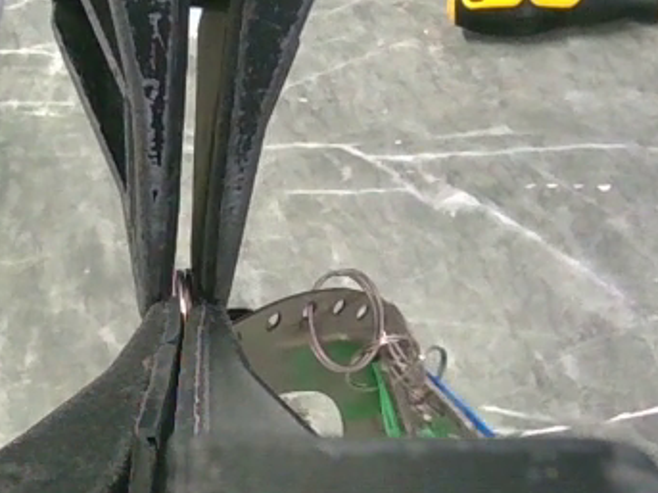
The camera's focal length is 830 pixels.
Operator: Tell me by how much the point at 492,37 is farther from the camera than the point at 589,282.
Robot: 9 centimeters
Operator: Is the point at 327,236 in excess of 68 centimeters from the lens?
Robot: No
Operator: how far between the point at 139,50 and the point at 541,409
Robot: 23 centimeters
Operator: distance camera the point at 541,409
Robot: 32 centimeters
Operator: So how far away from us is the point at 511,71 in this picture?
Robot: 42 centimeters
Operator: Please report the distance between the lens and the point at 139,50.
Robot: 13 centimeters
